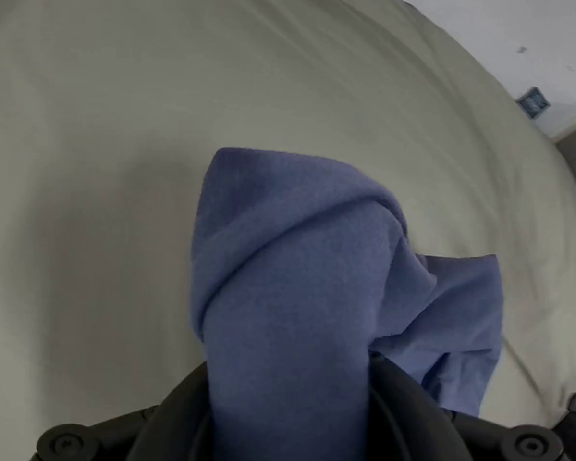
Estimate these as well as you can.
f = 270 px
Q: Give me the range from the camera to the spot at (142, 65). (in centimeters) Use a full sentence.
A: The spot at (142, 65) sits 16.8 cm from the camera.
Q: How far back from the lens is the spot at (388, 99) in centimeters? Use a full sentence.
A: Measured from the camera, the spot at (388, 99) is 26.9 cm away.
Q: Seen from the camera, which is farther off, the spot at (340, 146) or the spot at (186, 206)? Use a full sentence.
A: Depth comparison of the spot at (340, 146) and the spot at (186, 206): the farther is the spot at (340, 146).
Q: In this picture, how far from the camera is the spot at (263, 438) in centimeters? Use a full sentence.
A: The spot at (263, 438) sits 6.4 cm from the camera.
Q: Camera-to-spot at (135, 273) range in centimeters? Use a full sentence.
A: The camera sees the spot at (135, 273) at a depth of 12.9 cm.
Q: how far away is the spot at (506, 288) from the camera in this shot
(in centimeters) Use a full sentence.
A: In this image, the depth of the spot at (506, 288) is roughly 25.0 cm.
